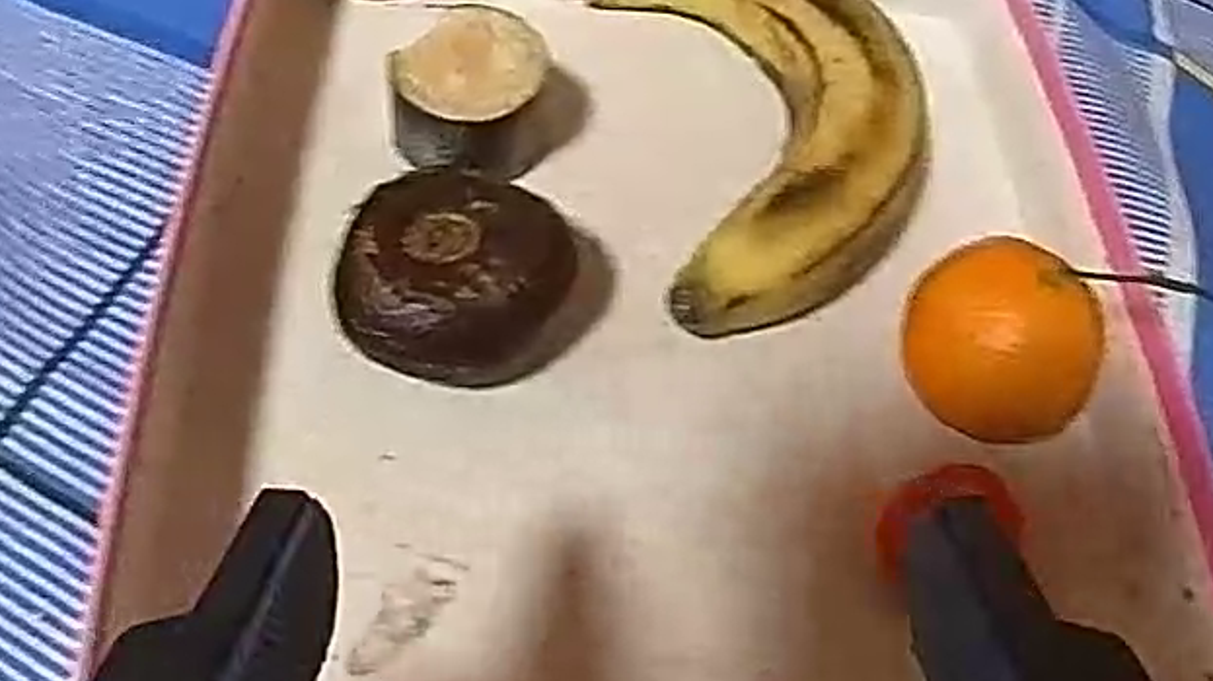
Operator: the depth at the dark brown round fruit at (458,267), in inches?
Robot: 8.1 inches.
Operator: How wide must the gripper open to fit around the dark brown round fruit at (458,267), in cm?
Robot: 3.9 centimeters.
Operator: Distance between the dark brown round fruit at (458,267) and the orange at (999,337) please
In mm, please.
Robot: 100 millimeters.
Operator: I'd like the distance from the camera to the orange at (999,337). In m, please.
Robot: 0.214 meters.
